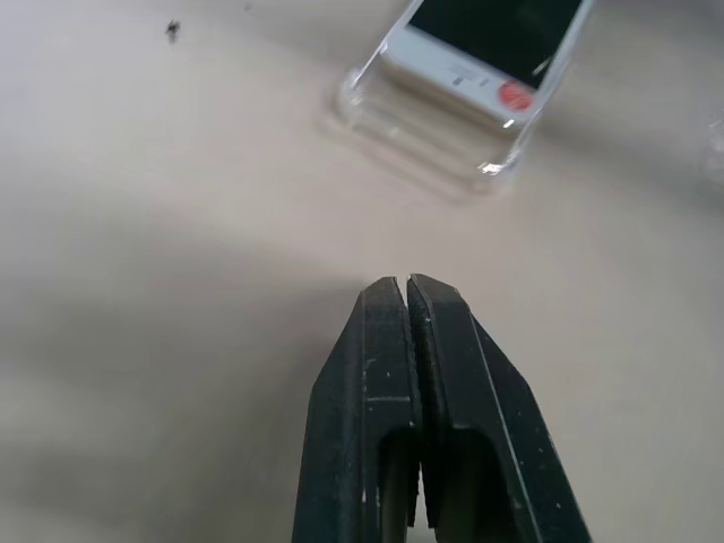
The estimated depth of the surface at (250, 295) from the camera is 0.103 metres.
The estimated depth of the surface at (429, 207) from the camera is 0.125 metres.
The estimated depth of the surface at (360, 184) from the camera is 0.124 metres.
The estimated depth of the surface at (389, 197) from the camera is 0.124 metres.
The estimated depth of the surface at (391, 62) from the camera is 0.132 metres.
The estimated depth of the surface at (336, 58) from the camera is 0.137 metres.
